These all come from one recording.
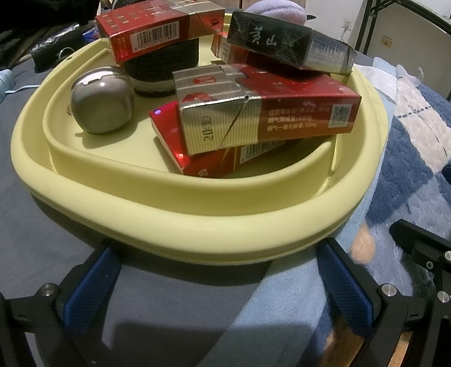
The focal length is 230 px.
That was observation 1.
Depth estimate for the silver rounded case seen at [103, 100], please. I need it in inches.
4.9 inches

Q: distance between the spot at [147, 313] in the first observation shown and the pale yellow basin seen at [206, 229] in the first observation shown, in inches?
2.0 inches

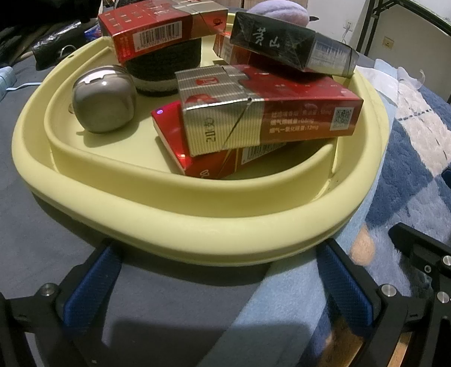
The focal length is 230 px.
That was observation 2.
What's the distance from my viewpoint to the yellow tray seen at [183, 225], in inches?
3.0 inches

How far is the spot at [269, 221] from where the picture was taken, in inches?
3.1 inches

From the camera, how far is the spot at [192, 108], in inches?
3.2 inches

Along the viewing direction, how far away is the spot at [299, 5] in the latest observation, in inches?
5.7 inches

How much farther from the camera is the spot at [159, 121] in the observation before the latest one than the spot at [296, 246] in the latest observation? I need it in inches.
1.5 inches

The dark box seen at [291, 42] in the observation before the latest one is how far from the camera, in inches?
3.7 inches

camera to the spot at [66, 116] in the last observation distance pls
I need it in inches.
5.8 inches

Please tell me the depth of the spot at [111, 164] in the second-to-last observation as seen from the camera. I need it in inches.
3.8 inches

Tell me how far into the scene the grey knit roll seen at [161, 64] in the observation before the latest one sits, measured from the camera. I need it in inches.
6.0 inches

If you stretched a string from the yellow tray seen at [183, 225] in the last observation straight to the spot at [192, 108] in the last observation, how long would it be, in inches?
1.7 inches

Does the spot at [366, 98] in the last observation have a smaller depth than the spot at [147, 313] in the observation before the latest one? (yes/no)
no

